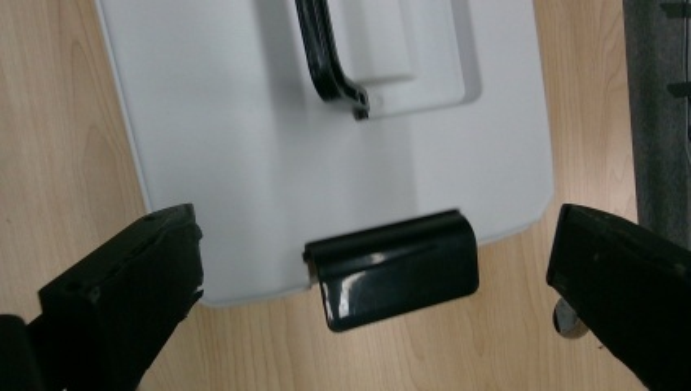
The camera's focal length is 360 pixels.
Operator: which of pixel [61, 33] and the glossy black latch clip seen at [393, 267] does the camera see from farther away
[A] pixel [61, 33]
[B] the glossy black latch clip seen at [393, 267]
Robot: [A]
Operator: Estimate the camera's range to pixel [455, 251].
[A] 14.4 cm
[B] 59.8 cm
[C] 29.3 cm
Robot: [A]
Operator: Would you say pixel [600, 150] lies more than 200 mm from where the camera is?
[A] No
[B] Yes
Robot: [B]
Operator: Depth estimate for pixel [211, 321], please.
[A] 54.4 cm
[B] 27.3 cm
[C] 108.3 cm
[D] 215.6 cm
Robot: [B]
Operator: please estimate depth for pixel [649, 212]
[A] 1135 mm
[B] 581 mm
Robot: [A]
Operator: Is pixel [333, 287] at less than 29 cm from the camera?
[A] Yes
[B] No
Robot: [A]
